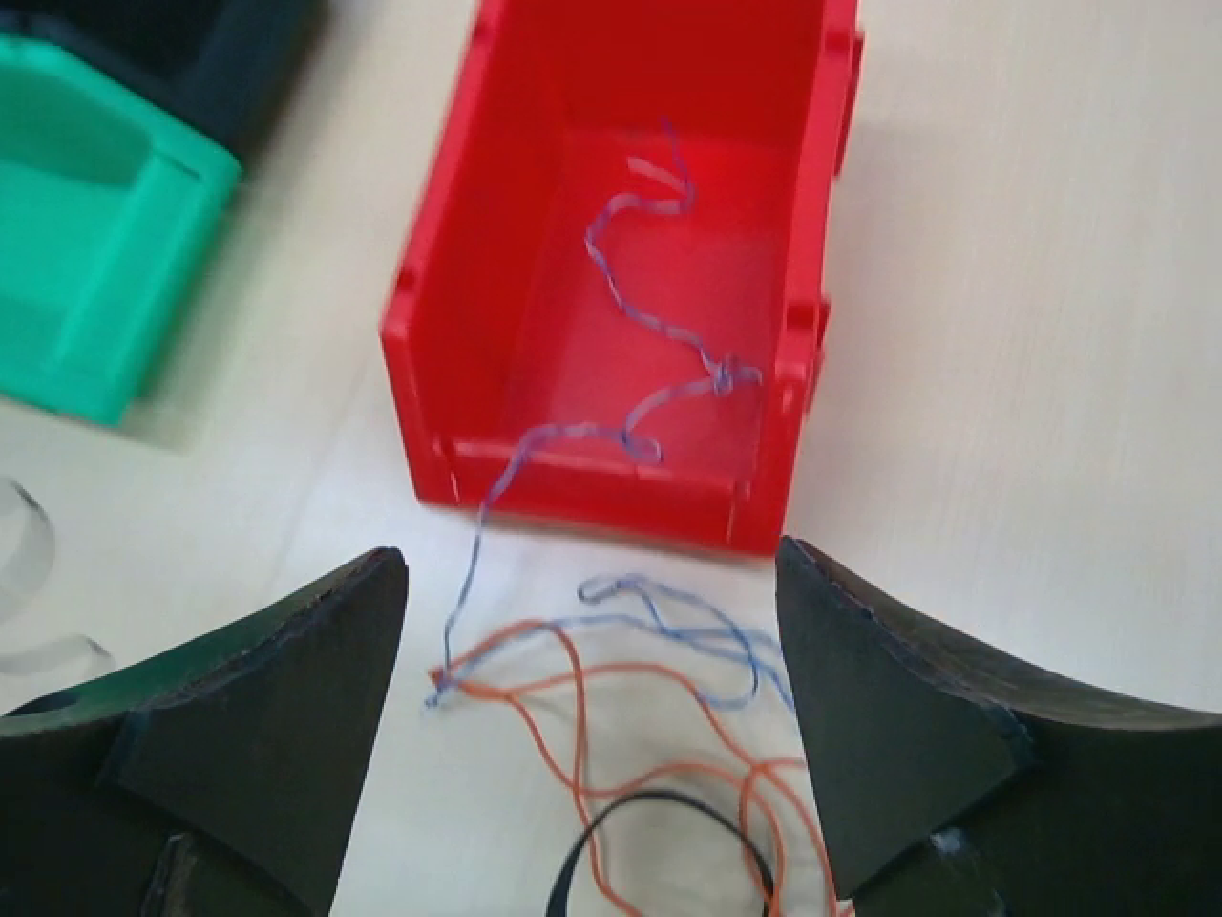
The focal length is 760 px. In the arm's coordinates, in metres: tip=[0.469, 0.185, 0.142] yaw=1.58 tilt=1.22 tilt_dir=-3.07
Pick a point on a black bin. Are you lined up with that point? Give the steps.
Black bin: at (214, 62)
Spot straight below the gripper: (655, 631)
Error right in the image ≈ -0.165 m
Error up in the image ≈ 0.223 m
Image right, in the arm's axes = (cos(yaw), sin(yaw)) = (cos(1.58), sin(1.58)) = (-0.009, 1.000)
Image up, in the arm's axes = (-sin(yaw), cos(yaw)) = (-1.000, -0.009)
Move = error right × image right + error up × image up = -0.165 × (-0.009, 1.000) + 0.223 × (-1.000, -0.009) = (-0.222, -0.167) m
Target = tip + move = (0.469, 0.185) + (-0.222, -0.167) = (0.247, 0.018) m
Distance to move = √((-0.222)² + (-0.167)²) = 0.278 m
Lined up (within 0.02 m)? 0.278 ≥ 0.02, so no
